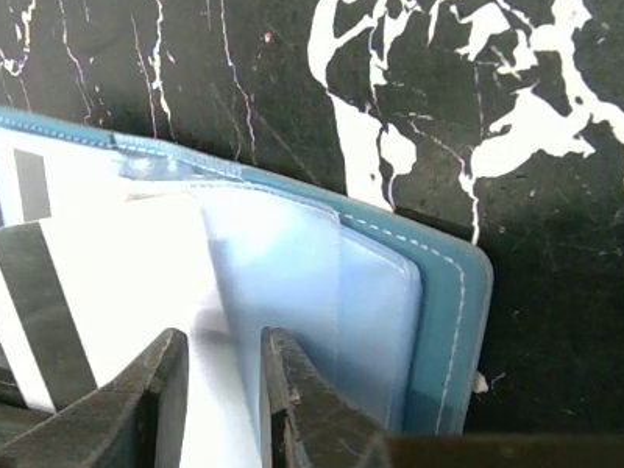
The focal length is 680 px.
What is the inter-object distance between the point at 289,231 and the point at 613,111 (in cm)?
6.2

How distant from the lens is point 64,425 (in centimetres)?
8.6

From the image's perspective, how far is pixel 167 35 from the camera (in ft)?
0.507

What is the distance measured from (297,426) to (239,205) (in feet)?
0.203

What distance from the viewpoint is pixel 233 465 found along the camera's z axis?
0.168 m

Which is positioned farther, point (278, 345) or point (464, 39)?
point (278, 345)

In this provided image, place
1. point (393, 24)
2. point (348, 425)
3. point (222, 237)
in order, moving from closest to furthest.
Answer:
point (348, 425) → point (393, 24) → point (222, 237)

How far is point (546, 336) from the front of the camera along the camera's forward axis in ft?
0.361

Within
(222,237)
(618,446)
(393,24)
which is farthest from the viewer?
(222,237)

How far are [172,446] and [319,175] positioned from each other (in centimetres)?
6.5

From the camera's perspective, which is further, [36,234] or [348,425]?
[36,234]

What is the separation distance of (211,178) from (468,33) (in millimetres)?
66

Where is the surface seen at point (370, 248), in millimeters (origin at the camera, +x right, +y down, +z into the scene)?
(10, 3, 122)

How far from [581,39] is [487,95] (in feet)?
0.051

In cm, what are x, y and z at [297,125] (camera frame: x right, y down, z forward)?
(-0.3, -2.1, 13.5)

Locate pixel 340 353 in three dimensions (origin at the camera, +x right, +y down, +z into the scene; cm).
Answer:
(0.5, 2.4, 13.3)

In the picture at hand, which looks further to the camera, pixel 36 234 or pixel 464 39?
pixel 36 234

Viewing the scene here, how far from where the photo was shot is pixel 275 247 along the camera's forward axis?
0.449 ft

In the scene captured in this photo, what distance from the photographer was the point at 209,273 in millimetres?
150

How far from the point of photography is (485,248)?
0.113m

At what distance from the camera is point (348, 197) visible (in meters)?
0.131

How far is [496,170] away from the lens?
10.8 centimetres

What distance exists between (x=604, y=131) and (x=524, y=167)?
13 millimetres
